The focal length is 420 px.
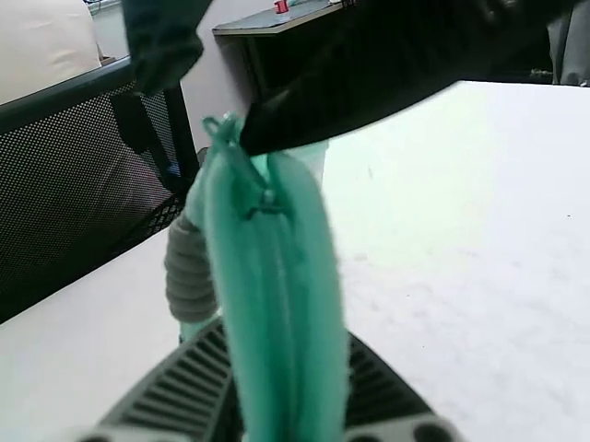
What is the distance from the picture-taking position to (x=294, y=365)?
8.6 centimetres

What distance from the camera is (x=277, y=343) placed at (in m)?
0.087
